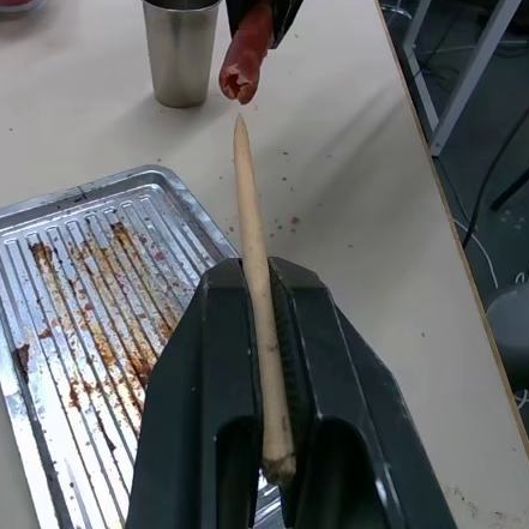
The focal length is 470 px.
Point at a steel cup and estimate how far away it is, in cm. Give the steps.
Position in the image: (181, 41)
Opposite edges: (148, 47), (213, 38)
Size in pixels = √((213 - 148)² + (47 - 38)²) = 66 px
Real size ≈ 5.1 cm
Depth = focal length × real size / size in pixels = 470 × 5.1 / 66 = 36.3 cm
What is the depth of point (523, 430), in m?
0.222
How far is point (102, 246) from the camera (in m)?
0.279
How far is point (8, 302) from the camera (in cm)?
24.6
